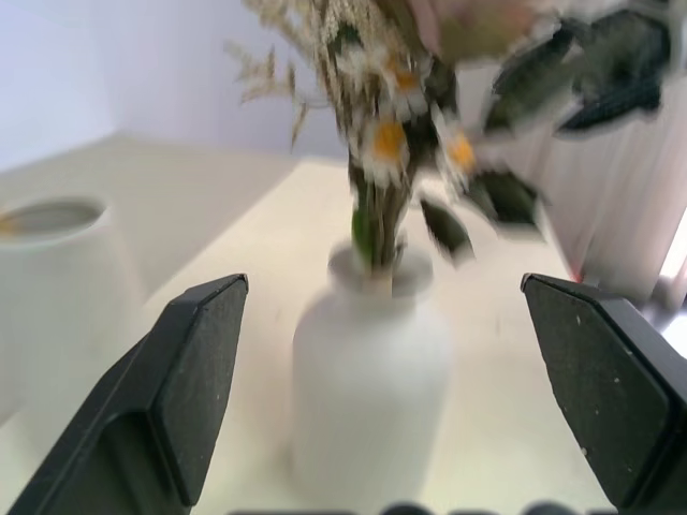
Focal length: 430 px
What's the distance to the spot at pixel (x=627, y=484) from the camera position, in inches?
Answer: 2.6 inches.
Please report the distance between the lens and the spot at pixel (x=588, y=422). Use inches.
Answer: 3.0 inches.
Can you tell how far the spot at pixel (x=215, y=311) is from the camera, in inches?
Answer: 3.2 inches.
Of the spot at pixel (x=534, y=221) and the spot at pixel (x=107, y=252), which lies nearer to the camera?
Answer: The spot at pixel (x=534, y=221).
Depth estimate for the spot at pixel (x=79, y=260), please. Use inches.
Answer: 7.6 inches.
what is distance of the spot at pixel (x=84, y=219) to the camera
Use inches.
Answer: 8.5 inches.
